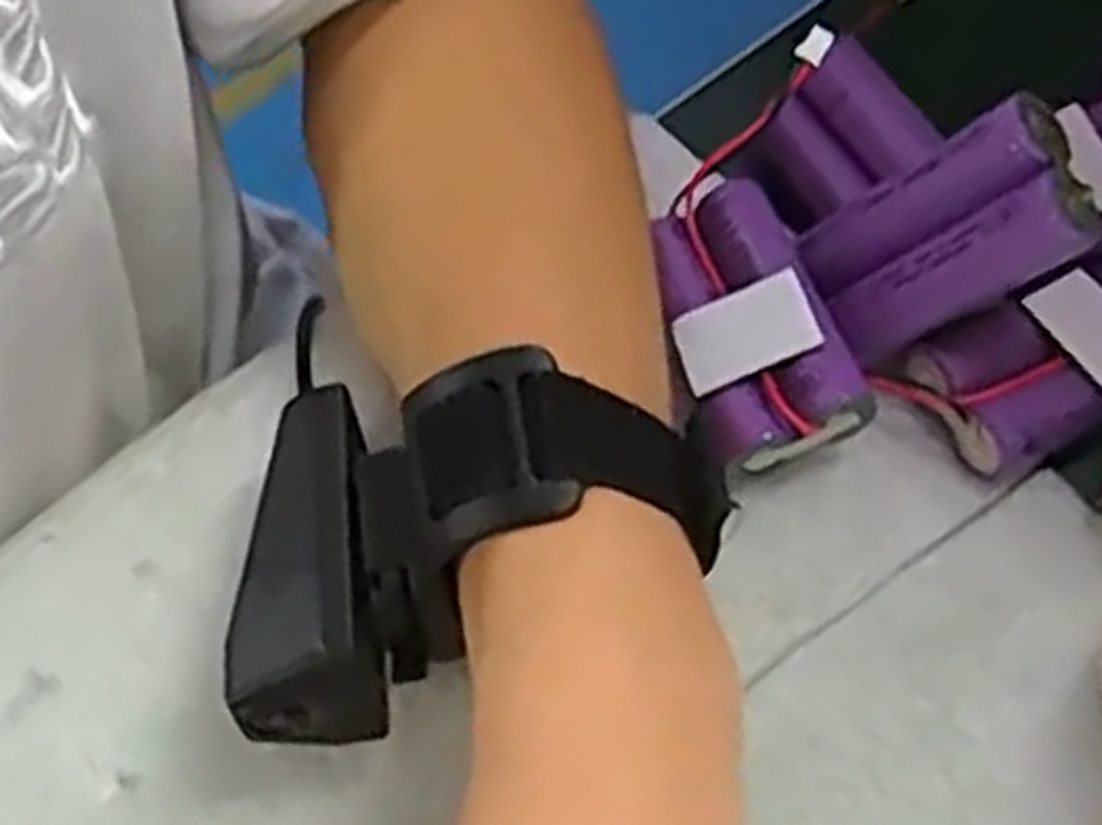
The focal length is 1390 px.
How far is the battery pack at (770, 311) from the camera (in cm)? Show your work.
Edge pixels: (707, 181), (837, 440)
Physical size ≈ 6.6 cm
Size in pixels = √((837 − 707)² + (440 − 181)²) = 290 px
Distance = focal length × physical size ÷ size in pixels = 1390 × 6.6 ÷ 290 = 31.6 cm
